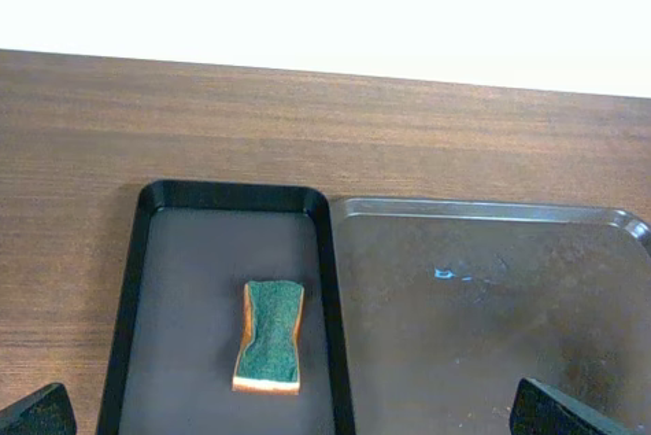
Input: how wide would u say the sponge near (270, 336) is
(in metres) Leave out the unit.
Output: 0.049
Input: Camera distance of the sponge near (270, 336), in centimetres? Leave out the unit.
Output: 37.6
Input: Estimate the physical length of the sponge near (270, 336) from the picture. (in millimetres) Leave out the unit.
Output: 97
